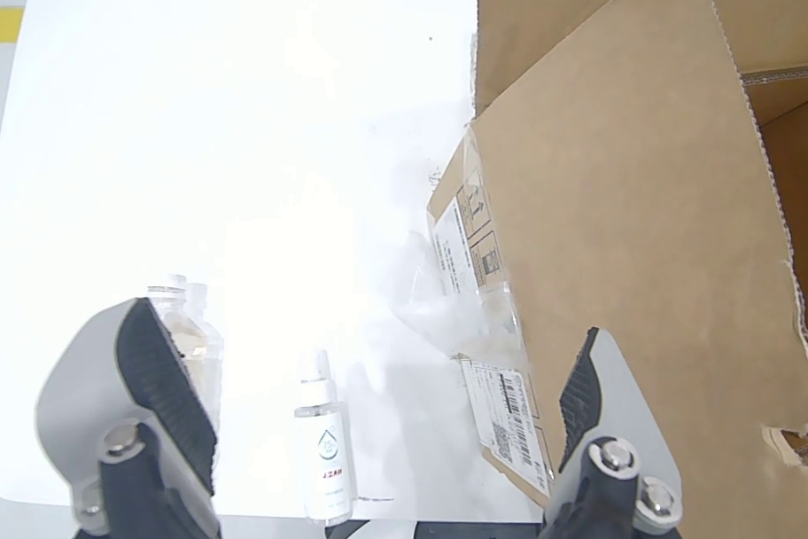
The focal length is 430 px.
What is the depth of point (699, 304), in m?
0.151
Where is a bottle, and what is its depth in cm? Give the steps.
Location: (322, 435)
Opposite edges: (306, 353), (334, 524)
Apparent span = √((334 − 306)² + (524 − 353)²) = 173 px
Physical span ≈ 13.9 cm
Distance from the camera = focal length × physical span ÷ apparent span = 430 × 13.9 ÷ 173 = 34.5 cm
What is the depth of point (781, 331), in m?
0.130
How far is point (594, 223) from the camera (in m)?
0.185
